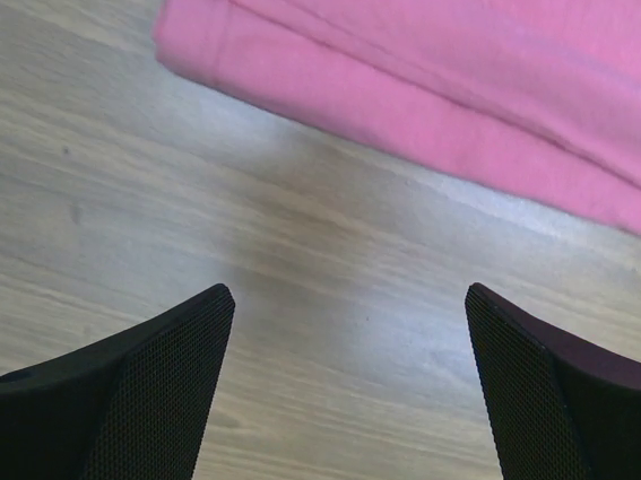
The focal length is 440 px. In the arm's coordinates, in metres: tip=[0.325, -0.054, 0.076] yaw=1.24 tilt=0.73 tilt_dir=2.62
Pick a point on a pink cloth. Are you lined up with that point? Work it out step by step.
Pink cloth: pixel (561, 85)
Spot straight below the gripper: (330, 249)
Gap right in the picture ≈ 0.115 m
Gap up in the picture ≈ 0.079 m
Picture right, in the arm's axes = (cos(yaw), sin(yaw)) = (cos(1.24), sin(1.24)) = (0.325, 0.946)
Picture up, in the arm's axes = (-sin(yaw), cos(yaw)) = (-0.946, 0.325)
Move = gap right × picture right + gap up × picture up = 0.115 × (0.325, 0.946) + 0.079 × (-0.946, 0.325) = (-0.037, 0.134) m
New position = tip + move = (0.325, -0.054) + (-0.037, 0.134) = (0.288, 0.080) m
Distance to move = √((-0.037)² + 0.134²) = 0.139 m
Lined up (within 0.02 m)? 0.139 ≥ 0.02, so no
